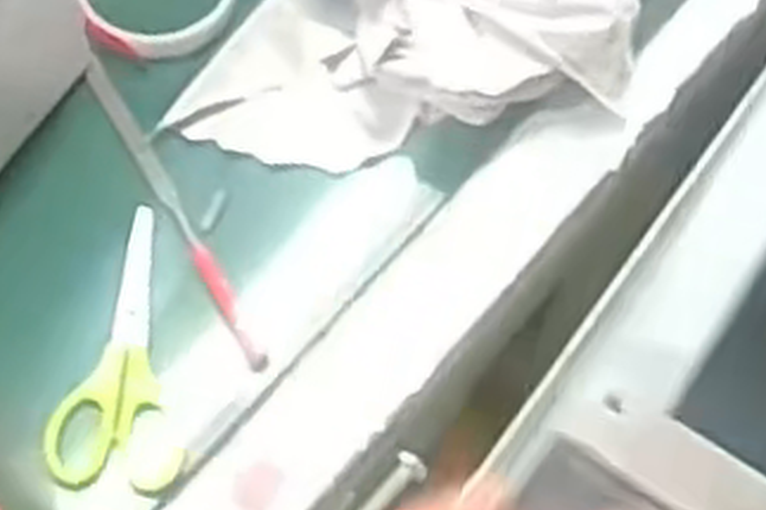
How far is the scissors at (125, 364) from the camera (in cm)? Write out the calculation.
Edge pixels: (135, 209), (167, 486)
Real size across the view ~ 12.2 cm
Apparent size = sqrt((167 - 135)**2 + (486 - 209)**2) = 279 px
Focal length ~ 1390 px
Distance from the camera = focal length * real size / apparent size = 1390 * 12.2 / 279 = 60.8 cm
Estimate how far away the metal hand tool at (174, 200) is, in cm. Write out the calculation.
Edge pixels: (88, 58), (265, 371)
Real size across the view ~ 16.6 cm
Apparent size = sqrt((265 - 88)**2 + (371 - 58)**2) = 360 px
Distance from the camera = focal length * real size / apparent size = 1390 * 16.6 / 360 = 64.1 cm
